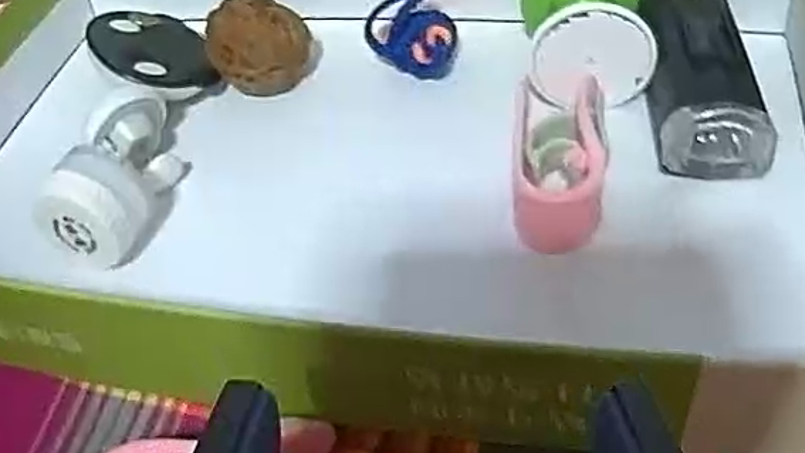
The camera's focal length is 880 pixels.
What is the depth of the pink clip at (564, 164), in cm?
20.4
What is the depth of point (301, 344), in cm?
15.1
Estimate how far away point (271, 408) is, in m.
0.114
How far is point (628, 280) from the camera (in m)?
0.191
